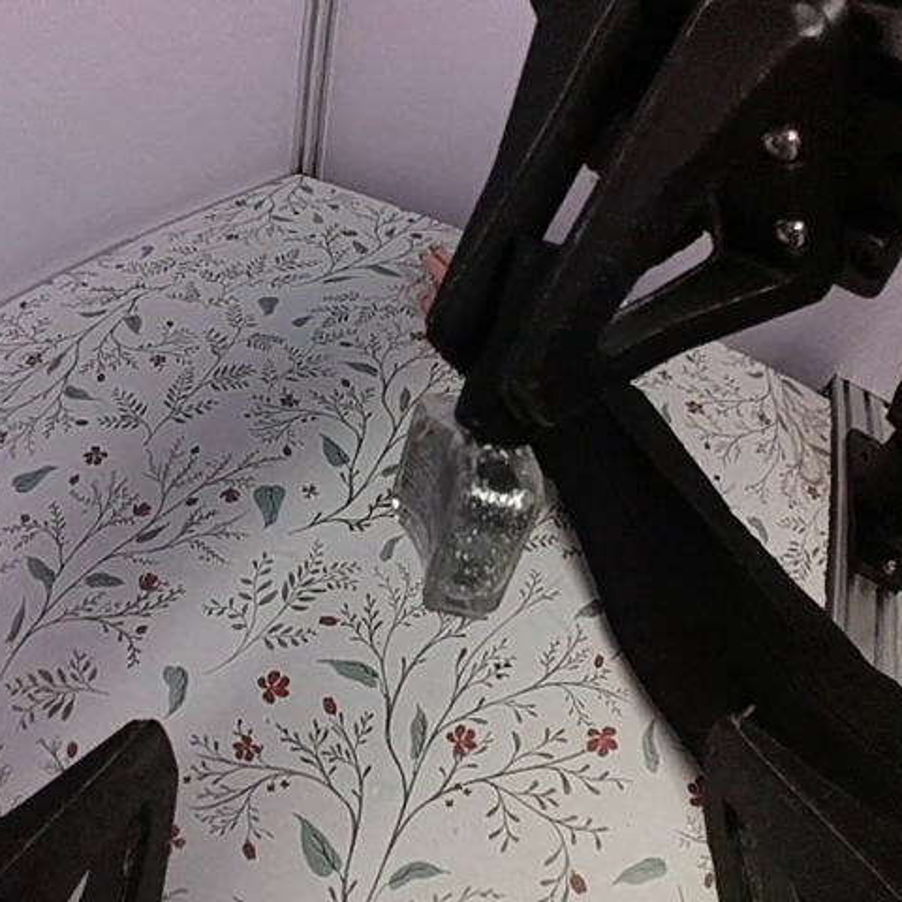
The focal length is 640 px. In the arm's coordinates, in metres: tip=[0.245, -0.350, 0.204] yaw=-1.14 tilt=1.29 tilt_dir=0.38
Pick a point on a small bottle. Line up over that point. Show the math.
Small bottle: pixel (468, 497)
Spot straight below the gripper: below the picture
Offset right in the picture ≈ 0.001 m
Offset up in the picture ≈ 0.036 m
Picture right, in the arm's axes = (cos(yaw), sin(yaw)) = (cos(-1.14), sin(-1.14)) = (0.418, -0.909)
Picture up, in the arm's axes = (-sin(yaw), cos(yaw)) = (0.909, 0.418)
Move = offset right · picture right + offset up · picture up = 0.001 · (0.418, -0.909) + 0.036 · (0.909, 0.418) = (0.033, 0.014) m
Goal = tip + move = (0.245, -0.350) + (0.033, 0.014) = (0.278, -0.336) m
Length of the move = √(0.033² + 0.014²) = 0.036 m
Already lined up (within 0.02 m)? 0.036 ≥ 0.02, so no
